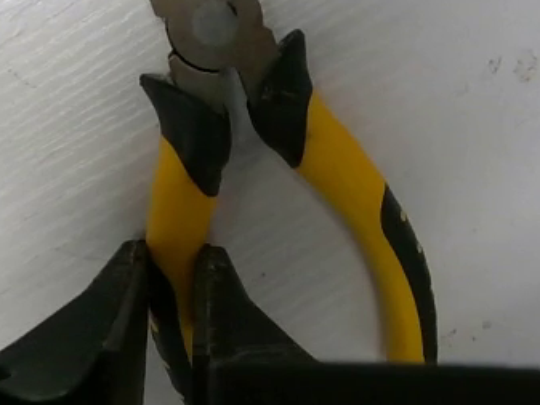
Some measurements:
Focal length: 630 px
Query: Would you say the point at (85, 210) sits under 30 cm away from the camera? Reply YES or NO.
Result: YES.
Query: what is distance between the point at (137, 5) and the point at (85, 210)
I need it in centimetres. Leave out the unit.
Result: 4.8
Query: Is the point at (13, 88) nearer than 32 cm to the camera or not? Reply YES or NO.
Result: YES.
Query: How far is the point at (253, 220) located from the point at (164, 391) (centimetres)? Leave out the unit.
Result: 5.2
